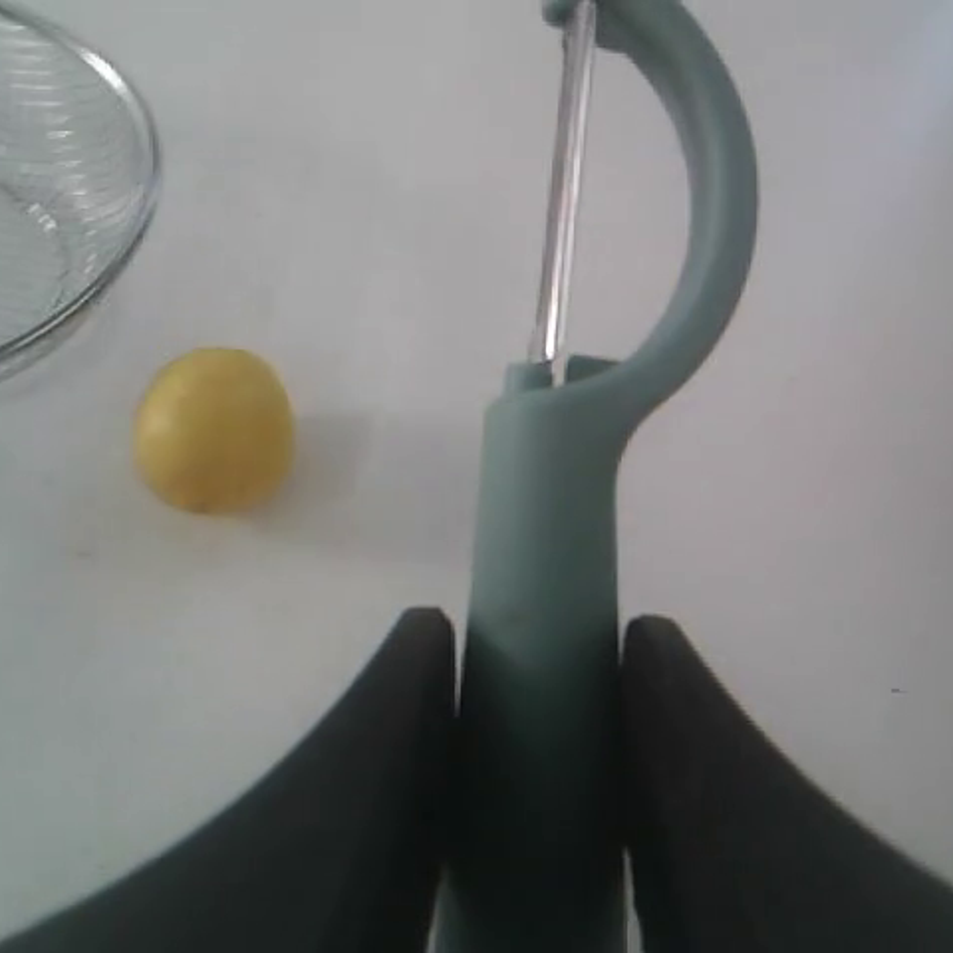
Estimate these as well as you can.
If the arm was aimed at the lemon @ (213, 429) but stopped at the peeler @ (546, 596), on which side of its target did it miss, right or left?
right
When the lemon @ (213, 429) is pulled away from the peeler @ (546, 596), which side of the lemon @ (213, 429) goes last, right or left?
right
